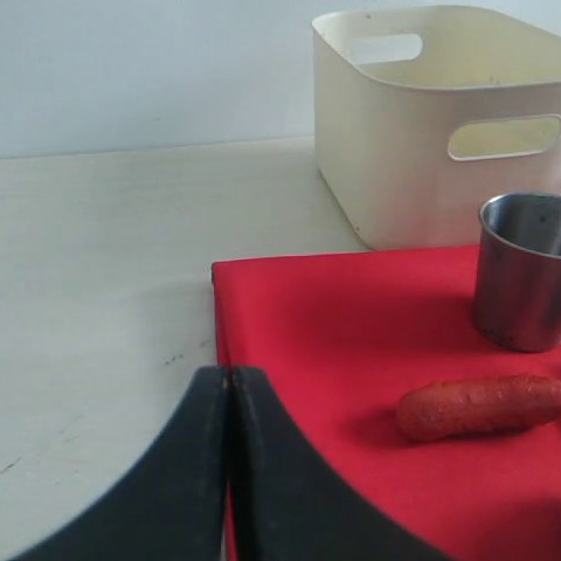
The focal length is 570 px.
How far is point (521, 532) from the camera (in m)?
0.275
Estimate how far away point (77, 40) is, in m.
0.614
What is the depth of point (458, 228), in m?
0.473
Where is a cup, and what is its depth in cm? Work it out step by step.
Pixel: (534, 270)
Endpoints: (534, 351), (544, 194)
Apparent span = √((544 - 534)² + (351 - 194)²) = 157 px
True span ≈ 10.3 cm
Depth = focal length · true span / apparent span = 570 · 10.3 / 157 = 37.4 cm
